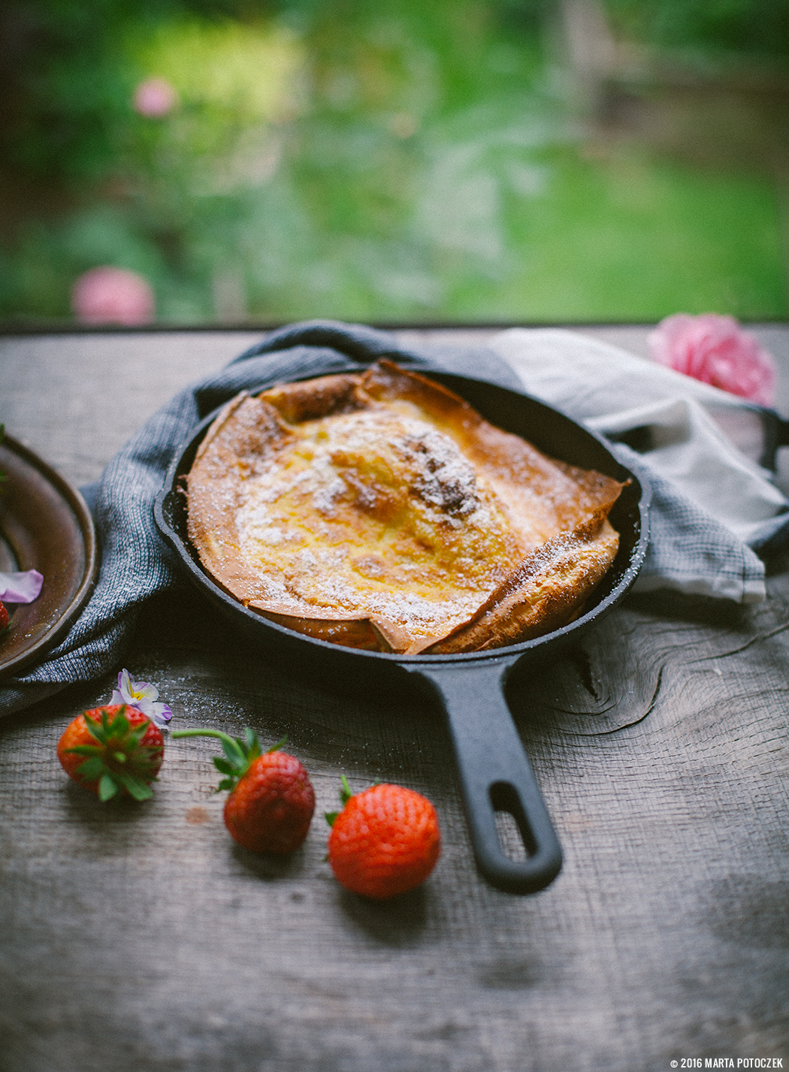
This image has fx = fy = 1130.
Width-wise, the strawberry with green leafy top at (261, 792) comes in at 3.5 cm.
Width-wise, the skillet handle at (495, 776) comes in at 2.6 cm.
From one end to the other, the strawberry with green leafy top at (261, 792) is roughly 5.3 cm.
